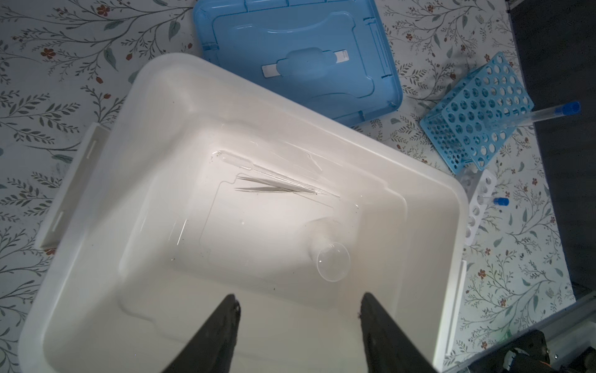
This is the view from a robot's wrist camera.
Operator: Check whether the tweezers at (277, 189) sits less than 20 in away from the jaw tips. (yes/no)
Robot: Yes.
